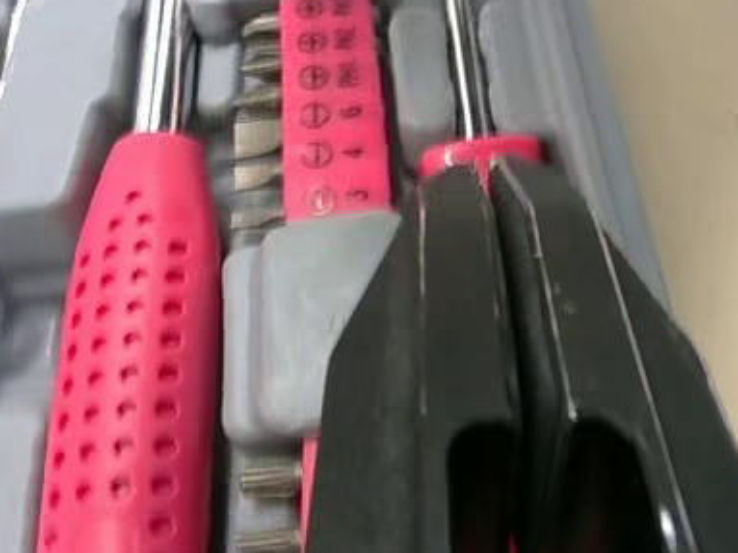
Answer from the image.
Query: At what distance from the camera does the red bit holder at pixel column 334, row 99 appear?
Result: around 119 mm
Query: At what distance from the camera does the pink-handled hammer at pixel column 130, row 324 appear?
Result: around 105 mm
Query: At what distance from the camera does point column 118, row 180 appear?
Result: around 116 mm
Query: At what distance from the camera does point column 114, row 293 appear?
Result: around 107 mm
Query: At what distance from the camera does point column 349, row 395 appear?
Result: around 64 mm
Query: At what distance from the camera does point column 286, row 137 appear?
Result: around 117 mm
